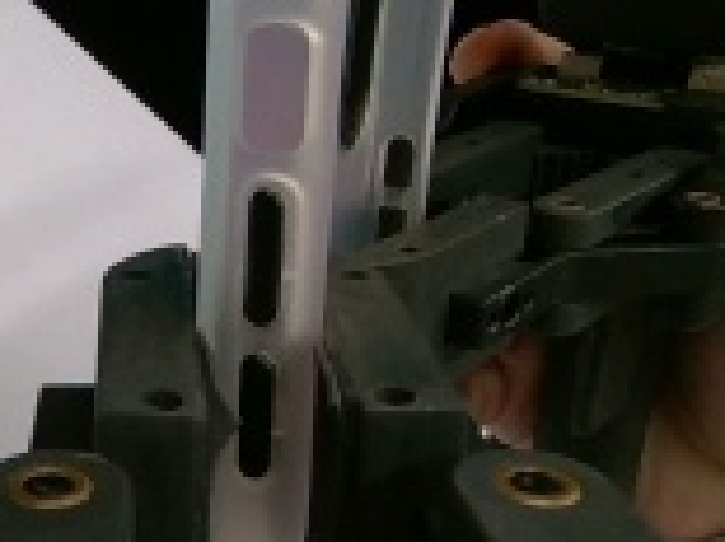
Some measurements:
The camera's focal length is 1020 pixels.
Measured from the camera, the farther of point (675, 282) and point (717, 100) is point (717, 100).
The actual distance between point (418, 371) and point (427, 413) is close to 0.007 meters.
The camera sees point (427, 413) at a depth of 0.083 meters.
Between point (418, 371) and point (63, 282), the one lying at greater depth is point (63, 282).
